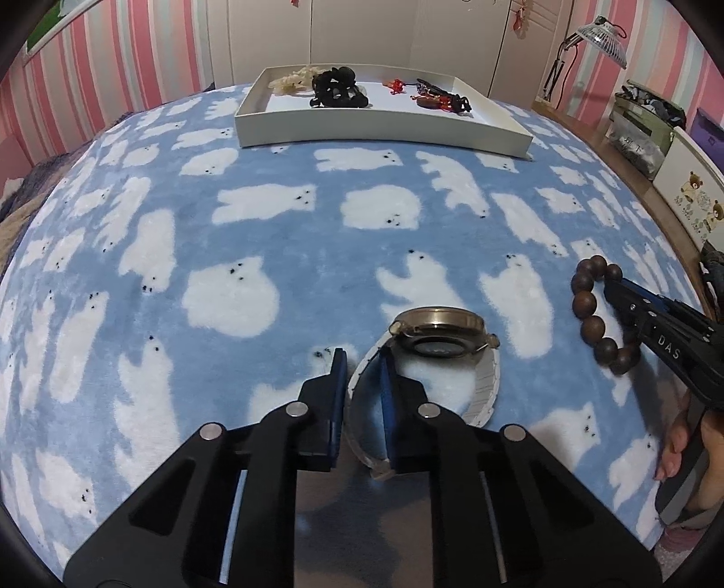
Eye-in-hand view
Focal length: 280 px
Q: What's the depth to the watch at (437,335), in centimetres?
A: around 11.2 cm
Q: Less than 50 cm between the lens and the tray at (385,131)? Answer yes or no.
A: yes
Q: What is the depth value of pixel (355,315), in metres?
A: around 0.142 m
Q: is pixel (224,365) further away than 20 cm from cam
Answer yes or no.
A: no
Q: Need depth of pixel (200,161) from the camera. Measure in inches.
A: around 8.5 in
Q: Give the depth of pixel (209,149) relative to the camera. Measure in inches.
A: around 9.0 in
